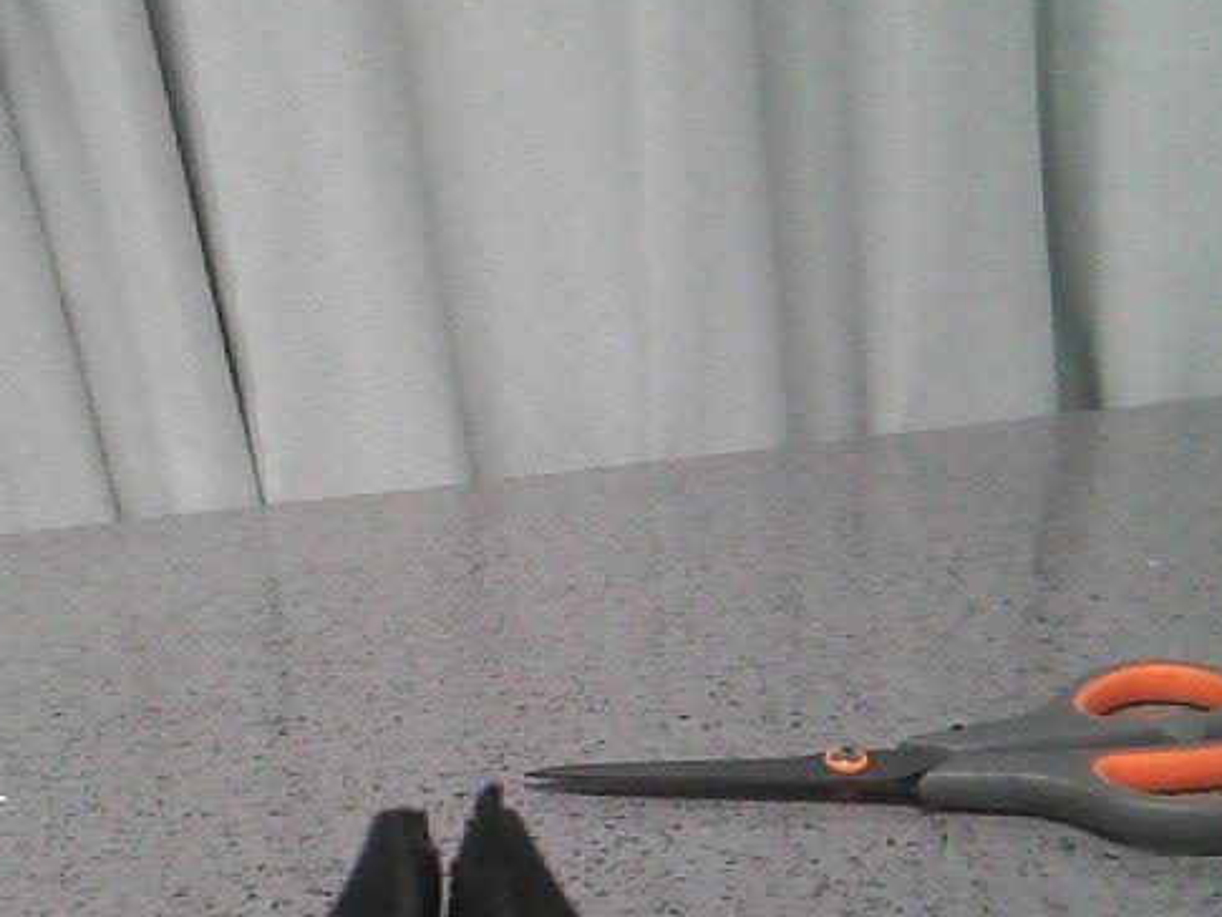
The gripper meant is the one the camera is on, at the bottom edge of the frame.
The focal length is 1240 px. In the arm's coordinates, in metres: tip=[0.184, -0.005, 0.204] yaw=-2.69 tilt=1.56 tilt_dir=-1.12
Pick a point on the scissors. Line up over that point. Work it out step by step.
Scissors: pixel (948, 772)
Where the gripper would land: below the picture
Offset right in the picture ≈ 0.115 m
Offset up in the picture ≈ 0.162 m
Picture right, in the arm's axes = (cos(yaw), sin(yaw)) = (cos(-2.69), sin(-2.69)) = (-0.900, -0.436)
Picture up, in the arm's axes = (-sin(yaw), cos(yaw)) = (0.436, -0.900)
Move = offset right * picture right + offset up * picture up = 0.115 * (-0.900, -0.436) + 0.162 * (0.436, -0.900) = (-0.033, -0.196) m
Goal = tip + move = (0.184, -0.005) + (-0.033, -0.196) = (0.151, -0.201) m
Length of the move = sqrt((-0.033)^2 + (-0.196)^2) = 0.199 m
Lined up already (within 0.02 m)? 0.199 >= 0.02, so no
